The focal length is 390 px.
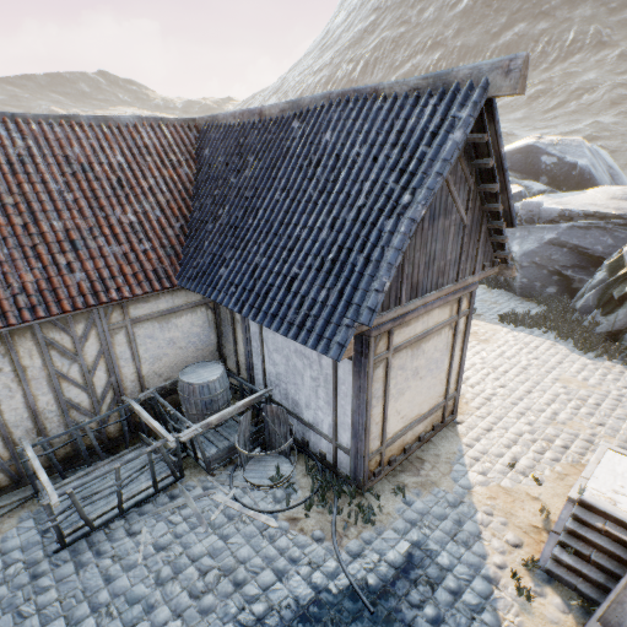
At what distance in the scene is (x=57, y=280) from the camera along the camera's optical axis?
255 inches

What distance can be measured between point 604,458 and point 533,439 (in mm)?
1550

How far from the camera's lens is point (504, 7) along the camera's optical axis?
7873cm

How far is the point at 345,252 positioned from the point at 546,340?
9269mm

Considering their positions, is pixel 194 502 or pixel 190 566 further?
pixel 194 502

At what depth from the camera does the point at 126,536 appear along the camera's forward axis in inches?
225

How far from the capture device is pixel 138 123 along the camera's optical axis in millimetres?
9069

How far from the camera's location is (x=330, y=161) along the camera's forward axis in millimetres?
6201

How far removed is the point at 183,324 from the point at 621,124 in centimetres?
5669

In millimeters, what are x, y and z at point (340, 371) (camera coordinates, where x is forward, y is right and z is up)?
(6059, 414, -903)

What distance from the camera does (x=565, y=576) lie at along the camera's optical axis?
4.98 meters

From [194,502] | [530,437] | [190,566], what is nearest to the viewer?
[190,566]

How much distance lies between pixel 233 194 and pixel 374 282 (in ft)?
13.8

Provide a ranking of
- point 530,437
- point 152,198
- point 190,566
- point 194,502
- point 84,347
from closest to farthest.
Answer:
point 190,566, point 194,502, point 84,347, point 530,437, point 152,198

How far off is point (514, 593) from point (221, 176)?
853 cm

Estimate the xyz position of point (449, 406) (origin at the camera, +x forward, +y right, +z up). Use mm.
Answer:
(8015, 2788, -1925)

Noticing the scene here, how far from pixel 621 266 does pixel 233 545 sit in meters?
13.5

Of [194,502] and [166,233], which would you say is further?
[166,233]

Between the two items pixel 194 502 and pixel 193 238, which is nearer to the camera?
pixel 194 502

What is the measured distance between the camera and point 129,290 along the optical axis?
7028mm

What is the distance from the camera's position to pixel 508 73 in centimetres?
474

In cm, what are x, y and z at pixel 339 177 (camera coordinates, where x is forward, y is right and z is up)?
(594, 38, 200)

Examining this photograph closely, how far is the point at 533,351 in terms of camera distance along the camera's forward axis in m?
11.0
